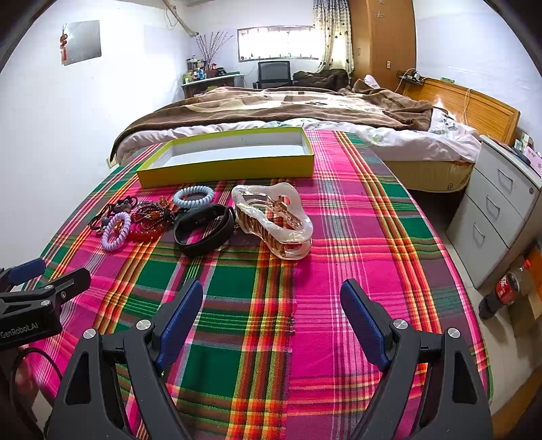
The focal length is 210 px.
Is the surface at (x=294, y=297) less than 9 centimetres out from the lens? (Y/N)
N
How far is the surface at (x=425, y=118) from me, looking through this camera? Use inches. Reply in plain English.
The camera sees the surface at (x=425, y=118) at a depth of 32.4 inches.
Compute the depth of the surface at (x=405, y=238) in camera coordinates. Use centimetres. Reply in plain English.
In this image, the depth of the surface at (x=405, y=238) is roughly 18.7 centimetres.
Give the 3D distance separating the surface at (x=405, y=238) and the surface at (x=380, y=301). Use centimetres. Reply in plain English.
Between the surface at (x=405, y=238) and the surface at (x=380, y=301), the distance is 8.8 centimetres.
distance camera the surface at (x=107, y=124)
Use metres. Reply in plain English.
In this image, the depth of the surface at (x=107, y=124) is roughly 1.124 metres.
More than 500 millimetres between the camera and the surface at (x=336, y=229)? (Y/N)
N
